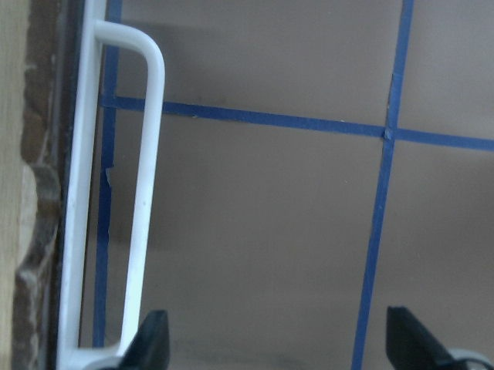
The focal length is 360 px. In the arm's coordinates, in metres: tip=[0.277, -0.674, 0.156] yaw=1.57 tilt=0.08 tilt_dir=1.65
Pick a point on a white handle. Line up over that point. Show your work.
White handle: at (98, 31)
Spot straight below the gripper: (248, 236)
Error right in the image ≈ -0.072 m
Error up in the image ≈ 0.126 m
Image right, in the arm's axes = (cos(yaw), sin(yaw)) = (cos(1.57), sin(1.57)) = (0.001, 1.000)
Image up, in the arm's axes = (-sin(yaw), cos(yaw)) = (-1.000, 0.001)
Move = error right × image right + error up × image up = -0.072 × (0.001, 1.000) + 0.126 × (-1.000, 0.001) = (-0.126, -0.072) m
Target = tip + move = (0.277, -0.674) + (-0.126, -0.072) = (0.151, -0.746) m
Length of the move = √((-0.126)² + (-0.072)²) = 0.145 m
Lined up already (within 0.02 m)? 0.145 ≥ 0.02, so no
